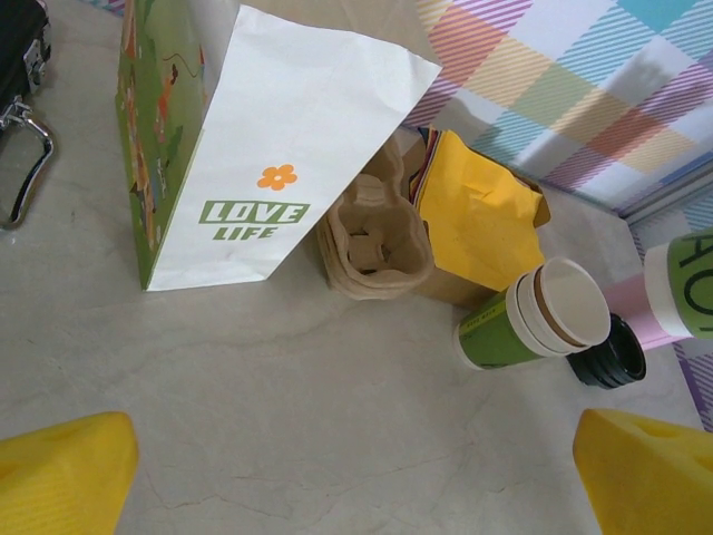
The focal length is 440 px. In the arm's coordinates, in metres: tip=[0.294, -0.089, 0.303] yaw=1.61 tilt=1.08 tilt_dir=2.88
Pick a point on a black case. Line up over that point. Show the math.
Black case: pixel (26, 30)
Spot straight below the gripper: (155, 505)
Offset right in the image ≈ -0.176 m
Offset up in the image ≈ 0.326 m
Image right, in the arm's axes = (cos(yaw), sin(yaw)) = (cos(1.61), sin(1.61)) = (-0.039, 0.999)
Image up, in the arm's axes = (-sin(yaw), cos(yaw)) = (-0.999, -0.039)
Move = offset right × image right + offset up × image up = -0.176 × (-0.039, 0.999) + 0.326 × (-0.999, -0.039) = (-0.319, -0.189) m
Goal = tip + move = (0.294, -0.089) + (-0.319, -0.189) = (-0.025, -0.278) m
Length of the move = √((-0.319)² + (-0.189)²) = 0.371 m
Lined up already (within 0.02 m)? 0.371 ≥ 0.02, so no
